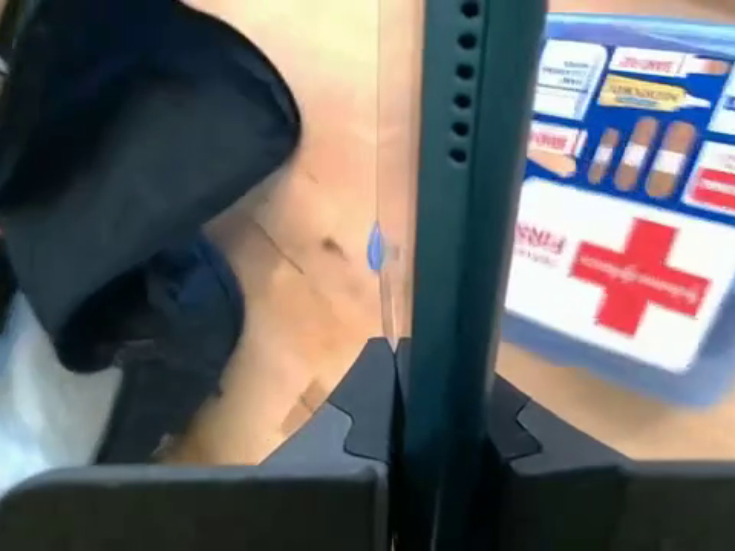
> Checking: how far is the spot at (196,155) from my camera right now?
349 mm
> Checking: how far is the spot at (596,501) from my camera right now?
39 mm
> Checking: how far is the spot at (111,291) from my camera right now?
340 mm
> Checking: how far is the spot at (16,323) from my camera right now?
458 mm
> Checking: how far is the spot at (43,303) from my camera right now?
340 mm
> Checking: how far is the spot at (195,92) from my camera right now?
360 mm
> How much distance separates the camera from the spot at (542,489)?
49 mm
